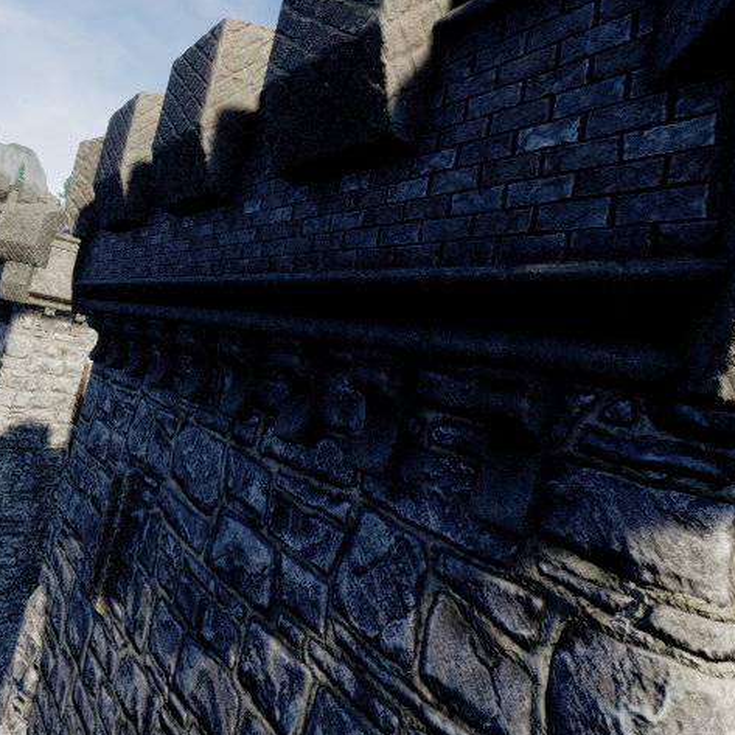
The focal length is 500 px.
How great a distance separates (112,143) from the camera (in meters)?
6.93

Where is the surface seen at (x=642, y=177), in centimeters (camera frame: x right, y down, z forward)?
(120, -84, 217)

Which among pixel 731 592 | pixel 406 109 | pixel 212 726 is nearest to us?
pixel 731 592

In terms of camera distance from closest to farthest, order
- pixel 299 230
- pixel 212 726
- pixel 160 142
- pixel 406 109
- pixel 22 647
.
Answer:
pixel 406 109, pixel 299 230, pixel 212 726, pixel 160 142, pixel 22 647

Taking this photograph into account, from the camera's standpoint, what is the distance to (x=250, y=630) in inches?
175

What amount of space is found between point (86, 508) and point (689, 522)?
819 centimetres

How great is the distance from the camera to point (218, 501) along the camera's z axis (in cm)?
514

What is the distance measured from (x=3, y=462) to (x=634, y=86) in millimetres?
20520

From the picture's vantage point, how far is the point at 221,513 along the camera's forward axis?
16.6 feet

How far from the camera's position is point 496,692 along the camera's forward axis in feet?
9.42

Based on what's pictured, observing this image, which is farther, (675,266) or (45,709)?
(45,709)

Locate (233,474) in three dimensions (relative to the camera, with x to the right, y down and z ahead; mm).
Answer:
(-1346, 1043, 5012)

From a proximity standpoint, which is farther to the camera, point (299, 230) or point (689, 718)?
point (299, 230)

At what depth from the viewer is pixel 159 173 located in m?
5.50

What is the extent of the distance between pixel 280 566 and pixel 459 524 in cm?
185

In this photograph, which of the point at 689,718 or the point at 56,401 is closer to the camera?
the point at 689,718

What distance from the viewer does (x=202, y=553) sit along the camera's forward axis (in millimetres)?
5192

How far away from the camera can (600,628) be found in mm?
2552

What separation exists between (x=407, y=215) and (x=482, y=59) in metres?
1.02

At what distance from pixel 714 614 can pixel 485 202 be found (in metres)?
2.18

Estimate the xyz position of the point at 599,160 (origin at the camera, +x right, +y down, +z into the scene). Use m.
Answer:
(1.08, -0.98, 2.31)

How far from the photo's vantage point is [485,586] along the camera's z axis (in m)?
2.99

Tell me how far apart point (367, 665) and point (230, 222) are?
396cm
